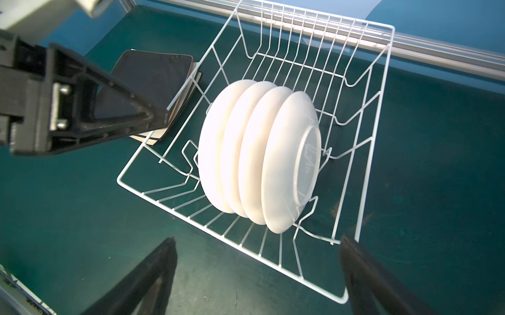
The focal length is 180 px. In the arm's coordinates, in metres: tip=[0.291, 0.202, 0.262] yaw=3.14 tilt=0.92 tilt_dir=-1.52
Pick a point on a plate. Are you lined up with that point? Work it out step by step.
Plate: at (292, 160)
Where the gripper would land if lowered vertically: (260, 237)
Gap right in the picture: about 0.043 m
Gap up in the picture: about 0.079 m
Picture right, in the arm's axes = (cos(yaw), sin(yaw)) = (cos(3.14), sin(3.14)) = (-1.000, 0.002)
Picture up, in the arm's axes = (-sin(yaw), cos(yaw)) = (-0.002, -1.000)
Move = gap right * picture right + gap up * picture up = 0.043 * (-1.000, 0.002) + 0.079 * (-0.002, -1.000) = (-0.043, -0.079) m
New position = tip + move = (0.291, 0.202) + (-0.043, -0.079) = (0.248, 0.123) m
Distance to move = sqrt((-0.043)^2 + (-0.079)^2) = 0.090 m
Lined up (within 0.02 m)? 0.090 >= 0.02, so no
